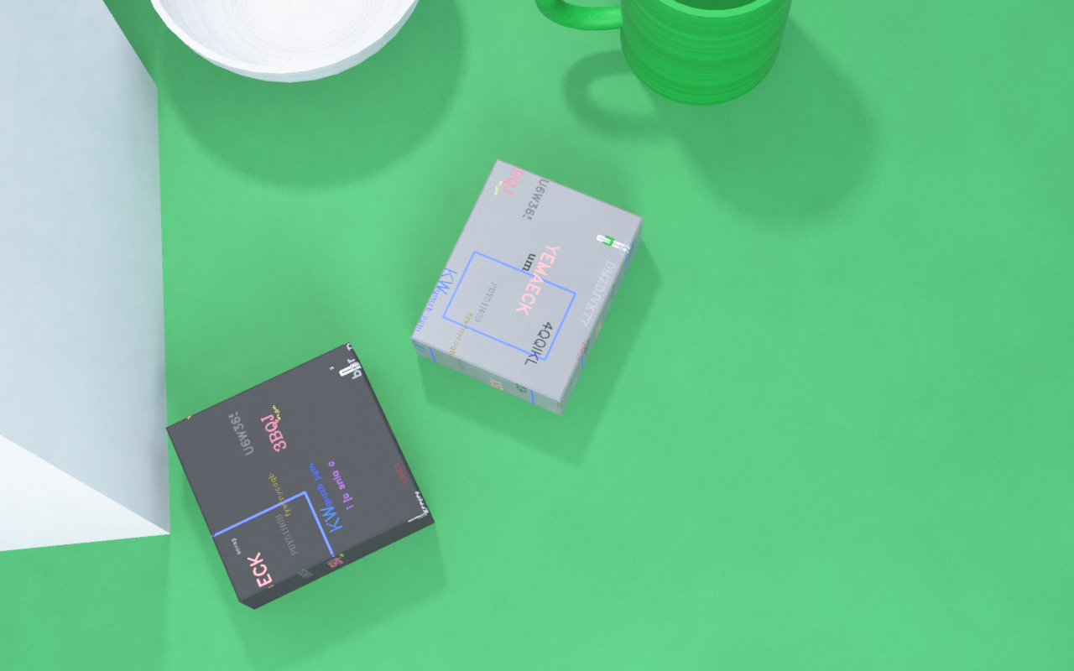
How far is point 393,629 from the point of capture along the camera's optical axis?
0.619 meters

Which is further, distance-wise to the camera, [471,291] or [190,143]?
[190,143]

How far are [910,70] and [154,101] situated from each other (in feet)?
1.086

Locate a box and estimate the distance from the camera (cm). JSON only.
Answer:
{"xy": [299, 476], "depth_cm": 60.7}

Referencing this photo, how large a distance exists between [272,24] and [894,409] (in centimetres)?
31.8

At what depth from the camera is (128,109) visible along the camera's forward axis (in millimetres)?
635

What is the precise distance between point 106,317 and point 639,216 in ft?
0.705

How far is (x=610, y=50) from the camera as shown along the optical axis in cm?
68.5

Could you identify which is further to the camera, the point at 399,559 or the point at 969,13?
the point at 969,13

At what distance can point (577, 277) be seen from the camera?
0.630 m

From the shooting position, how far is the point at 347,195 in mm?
671

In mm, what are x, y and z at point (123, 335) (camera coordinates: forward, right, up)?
(593, -158, 0)

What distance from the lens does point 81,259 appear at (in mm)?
549

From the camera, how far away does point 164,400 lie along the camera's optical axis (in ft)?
2.119

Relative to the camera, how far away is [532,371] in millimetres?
619

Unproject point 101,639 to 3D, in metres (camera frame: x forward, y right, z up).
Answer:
(0.622, -0.175, -0.122)

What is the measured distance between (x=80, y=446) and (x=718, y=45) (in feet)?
0.953

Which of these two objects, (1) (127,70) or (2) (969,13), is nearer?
(1) (127,70)
